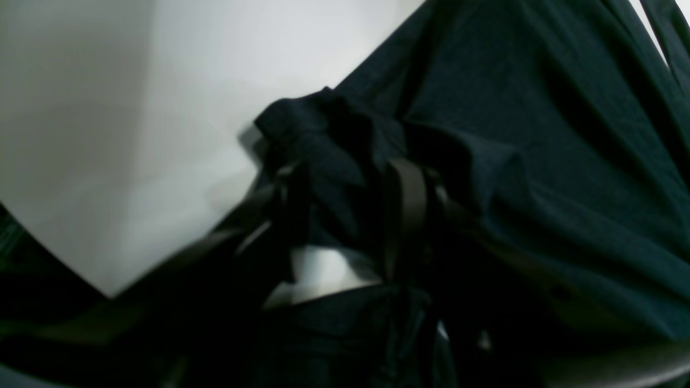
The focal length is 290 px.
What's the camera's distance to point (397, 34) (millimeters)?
~179 millimeters
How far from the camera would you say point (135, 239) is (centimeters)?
~12.8 centimeters
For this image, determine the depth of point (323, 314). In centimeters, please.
~13.0 centimeters
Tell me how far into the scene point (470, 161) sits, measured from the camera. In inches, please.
~5.7 inches
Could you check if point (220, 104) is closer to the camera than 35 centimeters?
yes
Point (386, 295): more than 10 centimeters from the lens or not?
yes
